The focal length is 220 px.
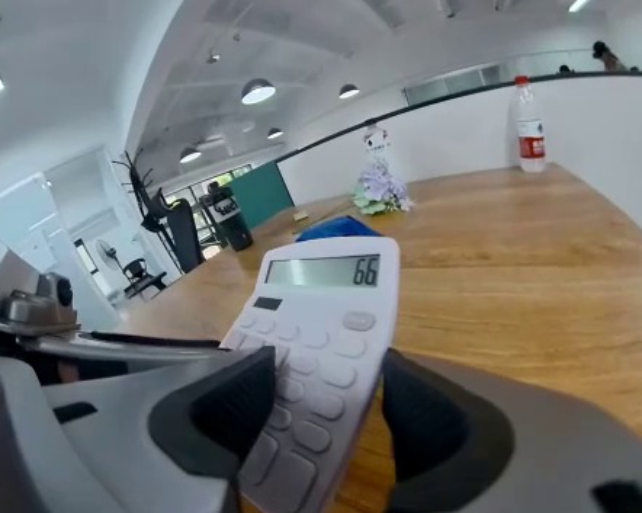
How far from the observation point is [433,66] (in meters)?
3.469

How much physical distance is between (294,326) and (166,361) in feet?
0.215

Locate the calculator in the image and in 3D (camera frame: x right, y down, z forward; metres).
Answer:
[318,314], at (-0.001, 0.030, 0.112)

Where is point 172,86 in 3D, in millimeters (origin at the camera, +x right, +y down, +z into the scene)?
(-2490, -2756, 2616)

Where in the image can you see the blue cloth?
[340, 228]

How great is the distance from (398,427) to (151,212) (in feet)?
5.703

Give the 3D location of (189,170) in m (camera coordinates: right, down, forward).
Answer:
(-3.230, -2.058, 4.676)

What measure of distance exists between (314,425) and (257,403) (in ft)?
0.088

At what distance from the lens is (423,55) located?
3.439m

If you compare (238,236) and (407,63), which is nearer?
(238,236)

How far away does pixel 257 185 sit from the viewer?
3.219 ft

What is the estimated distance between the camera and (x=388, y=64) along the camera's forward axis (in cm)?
389.4

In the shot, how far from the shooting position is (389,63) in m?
3.860

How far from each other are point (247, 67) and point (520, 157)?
4.764 metres

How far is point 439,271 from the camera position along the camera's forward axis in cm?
24.3

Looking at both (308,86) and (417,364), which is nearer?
(417,364)

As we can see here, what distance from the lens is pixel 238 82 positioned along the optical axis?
3482 mm

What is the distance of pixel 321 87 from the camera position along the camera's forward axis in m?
4.822

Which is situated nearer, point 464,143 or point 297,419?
point 297,419
